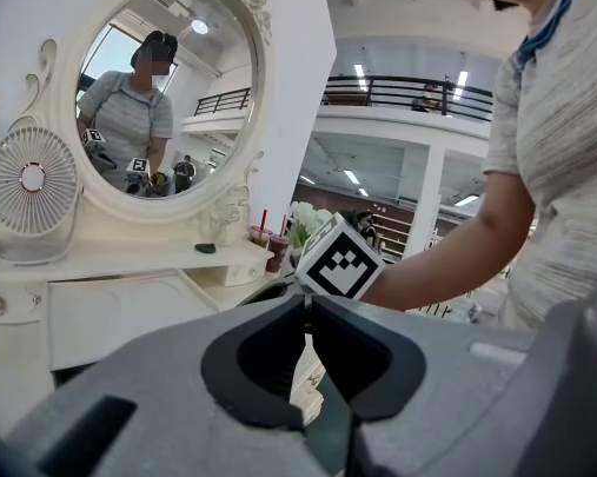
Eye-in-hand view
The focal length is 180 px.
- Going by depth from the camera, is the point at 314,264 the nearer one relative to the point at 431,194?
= yes
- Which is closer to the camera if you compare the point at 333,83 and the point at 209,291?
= point at 209,291
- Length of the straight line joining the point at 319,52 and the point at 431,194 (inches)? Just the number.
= 84.2
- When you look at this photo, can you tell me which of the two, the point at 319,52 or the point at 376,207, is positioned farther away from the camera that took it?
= point at 376,207
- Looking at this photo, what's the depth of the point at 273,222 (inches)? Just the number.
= 32.7
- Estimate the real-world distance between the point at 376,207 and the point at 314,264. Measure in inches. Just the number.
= 174.7
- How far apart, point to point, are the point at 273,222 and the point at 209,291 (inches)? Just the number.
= 18.1
